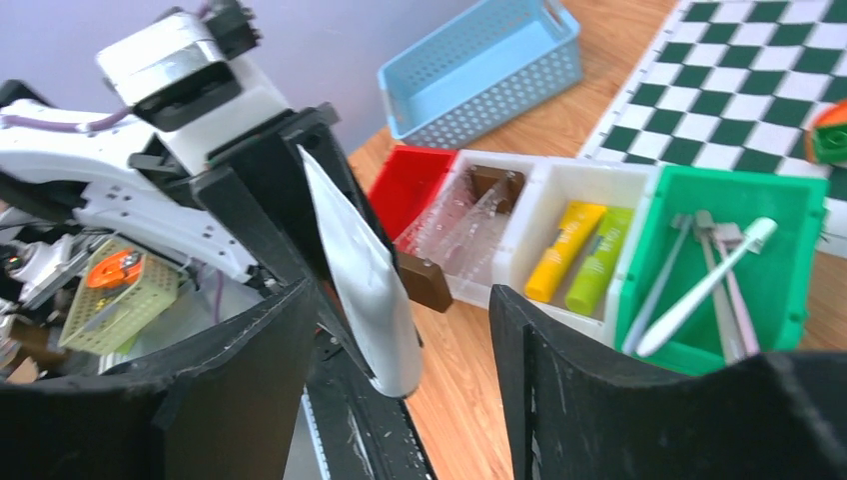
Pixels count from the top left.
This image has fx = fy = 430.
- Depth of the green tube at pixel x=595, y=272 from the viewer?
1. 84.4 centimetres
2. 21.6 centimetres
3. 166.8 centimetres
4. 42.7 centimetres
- 4
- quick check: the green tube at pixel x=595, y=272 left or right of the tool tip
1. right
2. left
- 1
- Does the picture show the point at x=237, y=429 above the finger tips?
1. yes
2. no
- 2
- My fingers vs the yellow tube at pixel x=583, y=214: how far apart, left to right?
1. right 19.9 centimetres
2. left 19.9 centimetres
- 1
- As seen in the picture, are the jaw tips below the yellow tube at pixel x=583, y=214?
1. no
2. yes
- 2
